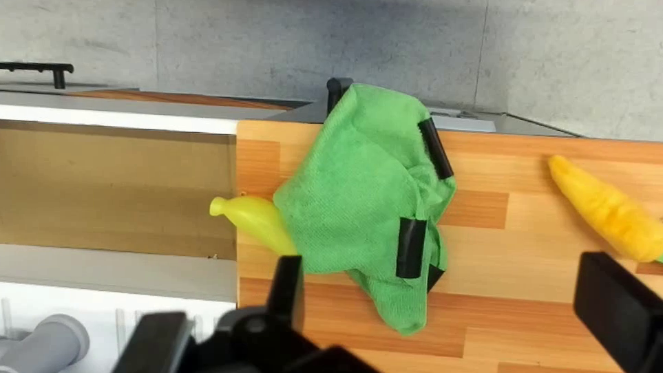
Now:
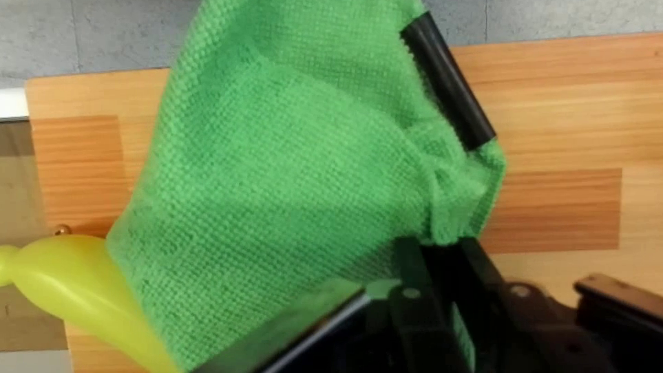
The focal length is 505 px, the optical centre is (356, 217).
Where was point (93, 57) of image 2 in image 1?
[167, 37]
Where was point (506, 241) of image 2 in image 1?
[455, 220]
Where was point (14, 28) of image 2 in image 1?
[104, 6]
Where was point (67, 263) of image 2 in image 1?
[253, 209]
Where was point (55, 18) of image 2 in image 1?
[139, 2]
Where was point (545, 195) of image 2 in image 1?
[474, 201]
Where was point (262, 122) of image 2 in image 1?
[355, 158]
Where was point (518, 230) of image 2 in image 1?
[461, 215]
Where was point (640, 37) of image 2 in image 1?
[522, 137]
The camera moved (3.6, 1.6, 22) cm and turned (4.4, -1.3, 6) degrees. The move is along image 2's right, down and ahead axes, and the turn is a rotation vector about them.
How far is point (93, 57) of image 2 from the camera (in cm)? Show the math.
Same point in image 1: (167, 37)
Lens distortion: small
Without the rotation = (167, 37) rotated by (-4.4, 1.3, -6) degrees = (169, 100)
Shift in x = 169 - 93 = 76 px
Pixels from centre = 169 - 356 = -187 px
Depth = (focal length * move right - pixels from centre * move ahead) / shift = (505 * 3.6 - (-187) * 22) / 76 = (1818 - (-4114)) / 76 = 5932 / 76 = 78.1 cm
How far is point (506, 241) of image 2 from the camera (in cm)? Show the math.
Same point in image 1: (455, 220)
Lens distortion: small
Without the rotation = (455, 220) rotated by (-4.4, 1.3, -6) degrees = (469, 248)
Shift in x = 469 - 506 = -37 px
Pixels from centre = 469 - 356 = 113 px
Depth = (focal length * move right - pixels from centre * move ahead) / shift = (505 * 3.6 - 113 * 22) / (-37) = (1818 - 2486) / (-37) = -668 / (-37) = 18.1 cm
